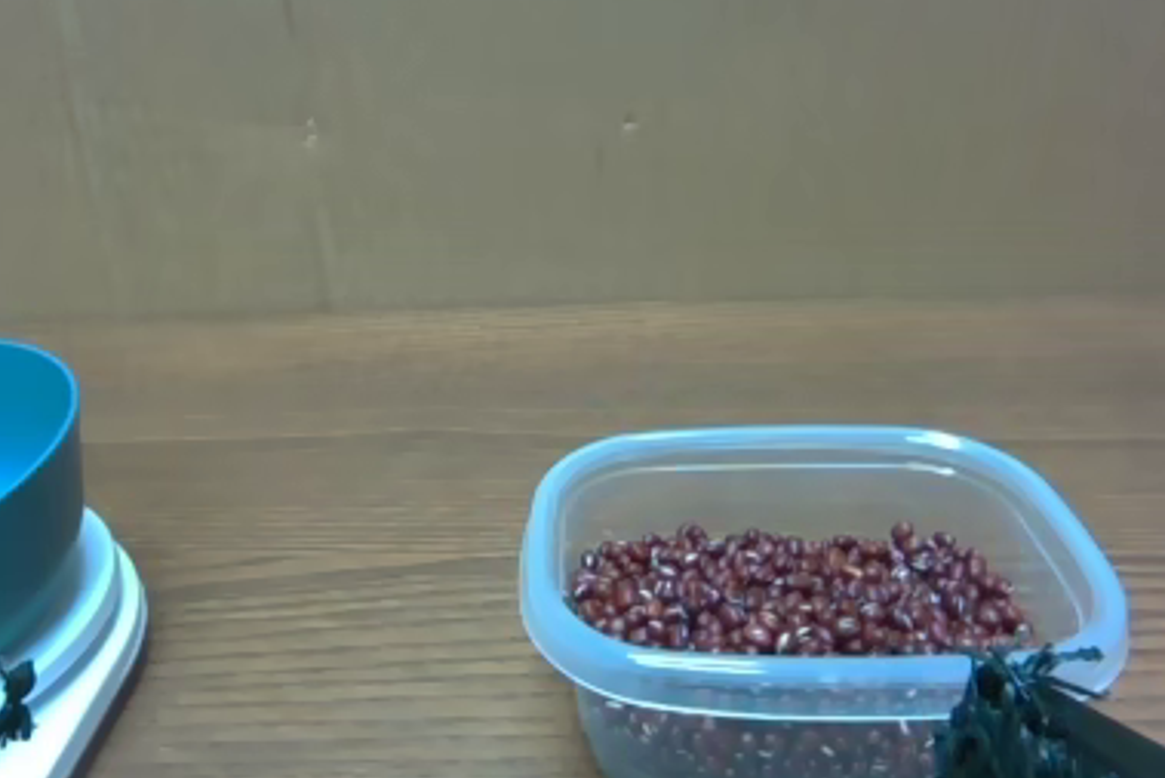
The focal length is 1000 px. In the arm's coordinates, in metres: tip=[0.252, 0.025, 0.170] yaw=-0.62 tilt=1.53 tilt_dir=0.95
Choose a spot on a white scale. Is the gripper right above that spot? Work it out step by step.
White scale: at (87, 647)
Spot straight below the gripper: below the image
Gap right in the image ~ -0.141 m
Gap up in the image ~ 0.184 m
Image right, in the arm's axes = (cos(yaw), sin(yaw)) = (cos(-0.62), sin(-0.62)) = (0.814, -0.581)
Image up, in the arm's axes = (-sin(yaw), cos(yaw)) = (0.581, 0.814)
Move = gap right * image right + gap up * image up = -0.141 * (0.814, -0.581) + 0.184 * (0.581, 0.814) = (-0.008, 0.232) m
Target = tip + move = (0.252, 0.025) + (-0.008, 0.232) = (0.244, 0.257) m
Distance to move = sqrt((-0.008)**2 + 0.232**2) = 0.232 m
Lined up (within 0.02 m)? 0.232 >= 0.02, so no
